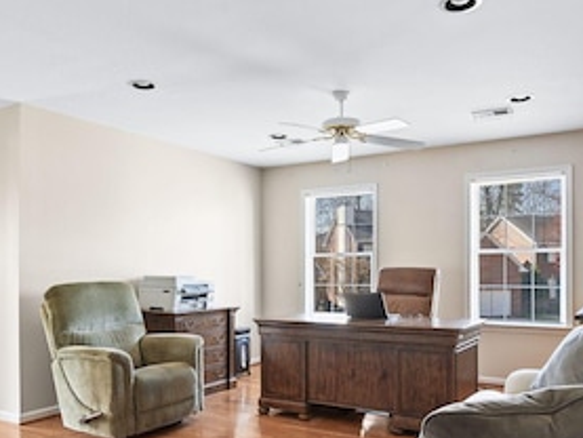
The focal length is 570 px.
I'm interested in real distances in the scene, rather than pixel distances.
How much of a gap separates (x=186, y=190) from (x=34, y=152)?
1871 millimetres

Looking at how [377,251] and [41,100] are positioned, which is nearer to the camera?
[41,100]

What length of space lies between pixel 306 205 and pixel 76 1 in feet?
14.8

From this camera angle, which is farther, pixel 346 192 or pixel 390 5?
pixel 346 192

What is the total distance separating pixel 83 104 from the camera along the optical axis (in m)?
4.68

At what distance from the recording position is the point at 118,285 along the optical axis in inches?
188

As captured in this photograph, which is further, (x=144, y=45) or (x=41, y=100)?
(x=41, y=100)

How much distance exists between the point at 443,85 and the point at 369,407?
7.89 ft

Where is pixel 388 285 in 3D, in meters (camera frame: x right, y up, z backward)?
(0.88, -0.63, -5.17)

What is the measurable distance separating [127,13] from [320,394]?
2.94 meters

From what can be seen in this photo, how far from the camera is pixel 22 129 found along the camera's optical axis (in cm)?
457

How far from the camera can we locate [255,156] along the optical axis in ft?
22.3

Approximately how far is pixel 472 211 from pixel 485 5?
3.37 m

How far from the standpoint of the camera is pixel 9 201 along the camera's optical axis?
4.54 metres

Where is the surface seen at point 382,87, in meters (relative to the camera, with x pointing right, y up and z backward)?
(0.65, 0.94, -4.29)

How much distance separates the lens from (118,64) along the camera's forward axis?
12.5 ft

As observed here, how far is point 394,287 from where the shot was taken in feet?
16.8

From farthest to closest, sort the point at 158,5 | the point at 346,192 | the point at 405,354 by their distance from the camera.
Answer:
the point at 346,192, the point at 405,354, the point at 158,5

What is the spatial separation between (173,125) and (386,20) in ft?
8.86

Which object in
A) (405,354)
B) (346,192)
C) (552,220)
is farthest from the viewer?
(346,192)

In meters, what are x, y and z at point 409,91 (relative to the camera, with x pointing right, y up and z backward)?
(0.87, 0.92, -4.38)

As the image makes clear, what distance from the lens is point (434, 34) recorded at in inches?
133

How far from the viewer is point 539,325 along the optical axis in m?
5.64
